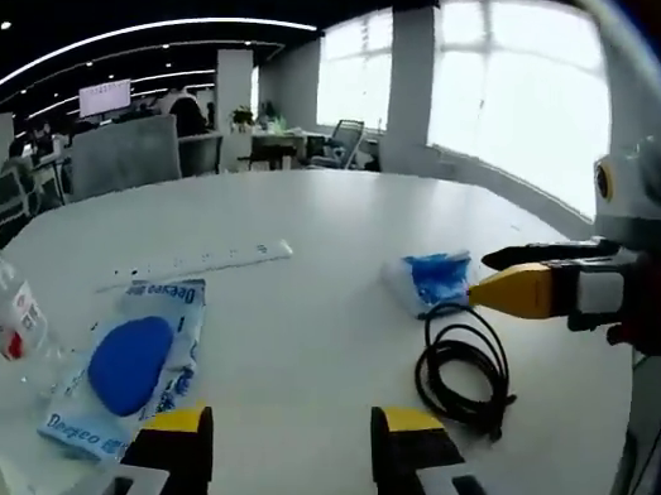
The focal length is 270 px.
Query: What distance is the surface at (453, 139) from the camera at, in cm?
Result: 224.4
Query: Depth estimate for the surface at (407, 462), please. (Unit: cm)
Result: 6.0
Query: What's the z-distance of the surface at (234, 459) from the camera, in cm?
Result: 14.0
